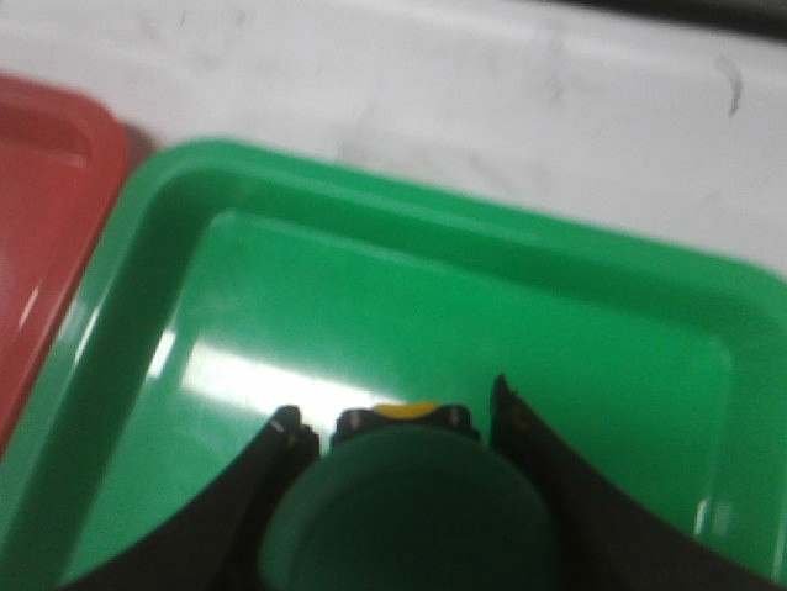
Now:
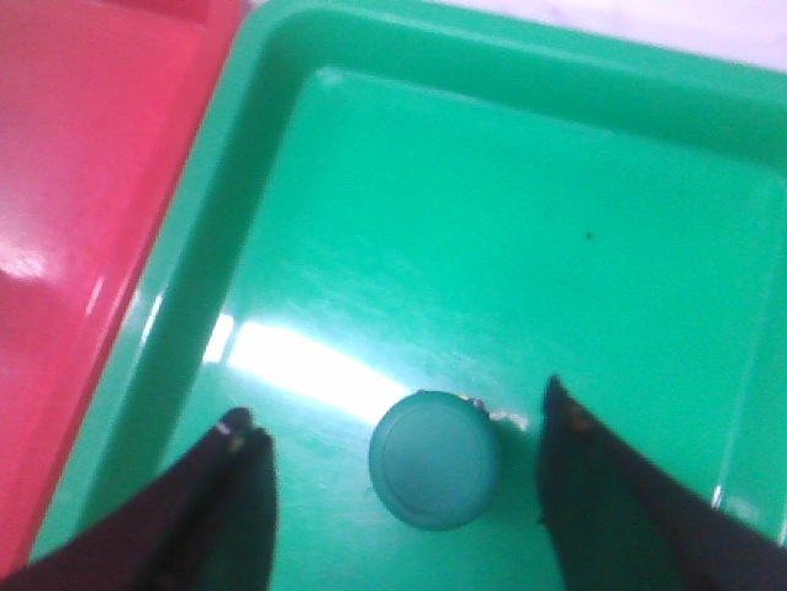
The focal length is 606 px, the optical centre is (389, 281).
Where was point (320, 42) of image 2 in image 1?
[220, 188]
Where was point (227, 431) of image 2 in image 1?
on the gripper
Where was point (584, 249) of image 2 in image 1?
hidden
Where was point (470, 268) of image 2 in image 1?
hidden
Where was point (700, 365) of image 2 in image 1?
hidden
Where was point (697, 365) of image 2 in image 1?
hidden
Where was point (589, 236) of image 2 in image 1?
hidden
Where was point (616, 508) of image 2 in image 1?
on the gripper
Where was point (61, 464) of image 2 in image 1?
out of view
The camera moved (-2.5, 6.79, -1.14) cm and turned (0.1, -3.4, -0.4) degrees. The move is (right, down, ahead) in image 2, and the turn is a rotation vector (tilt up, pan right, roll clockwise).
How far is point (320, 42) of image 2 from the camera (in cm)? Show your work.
Match in image 1: (220, 188)
Lens distortion: small
Without the rotation = (220, 188) rotated by (-0.1, 3.4, 0.4) degrees = (259, 189)
Disparity in y = 189 − 42 = 147 px
Pixels from centre = 189 − 281 = -92 px
Depth = (focal length × move down − pixels from centre × move ahead) / disparity = (606 × 6.79 − (-92) × (-1.14)) / 147 = (4114.74 − 104.88) / 147 = 4009.86 / 147 = 27.3 cm
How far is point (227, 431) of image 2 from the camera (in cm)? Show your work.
Match in image 1: it moves with the camera, so can't triangulate
Depth ≈ 10.0 cm
